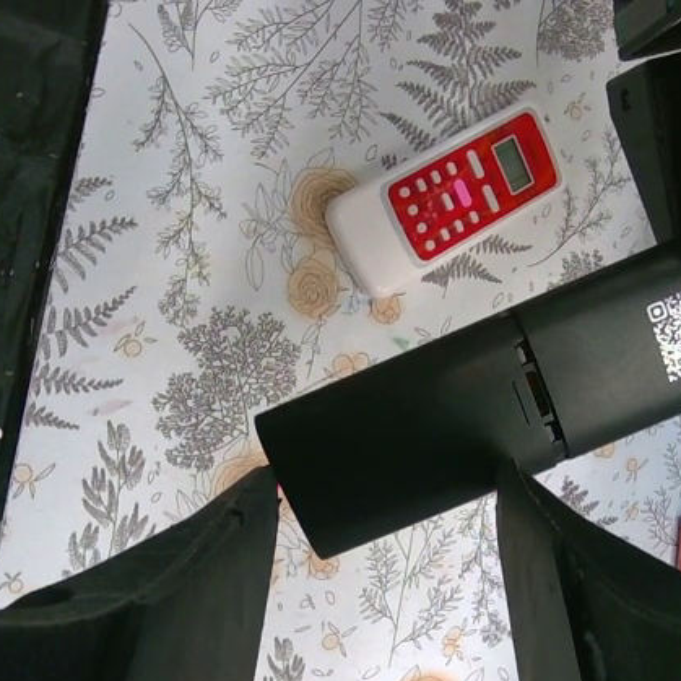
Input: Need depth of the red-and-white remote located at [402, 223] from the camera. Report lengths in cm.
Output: 31.5
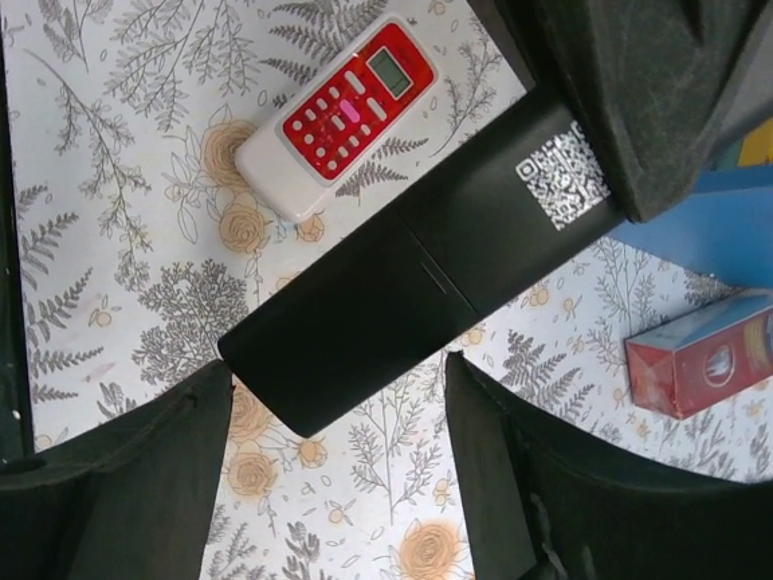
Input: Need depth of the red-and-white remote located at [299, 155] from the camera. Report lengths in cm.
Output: 29.2
